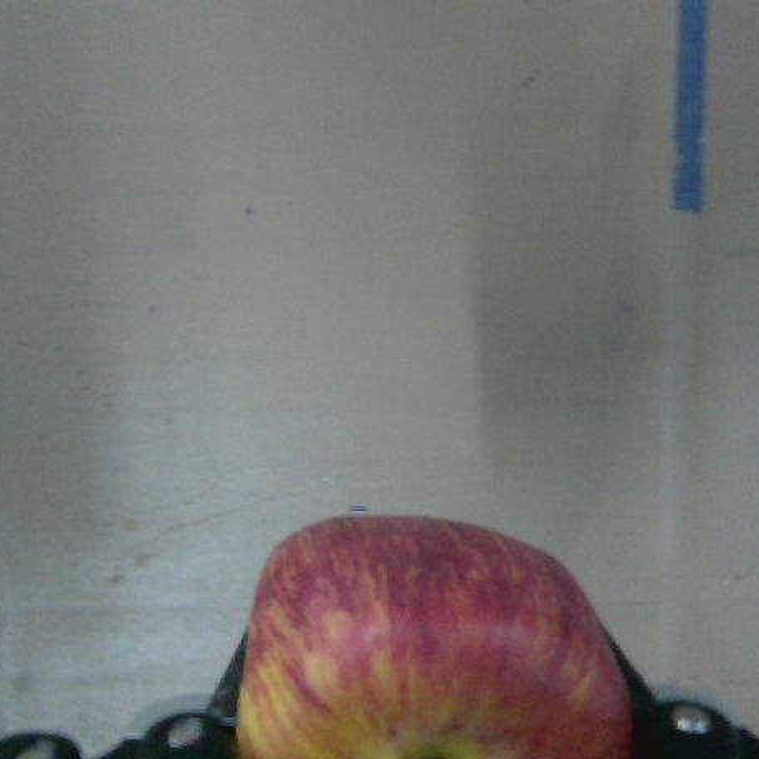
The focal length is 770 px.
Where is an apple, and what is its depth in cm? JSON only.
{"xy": [415, 642], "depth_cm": 11.3}
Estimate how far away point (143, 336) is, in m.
0.27
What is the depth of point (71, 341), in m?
0.27
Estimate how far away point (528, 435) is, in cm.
27.3
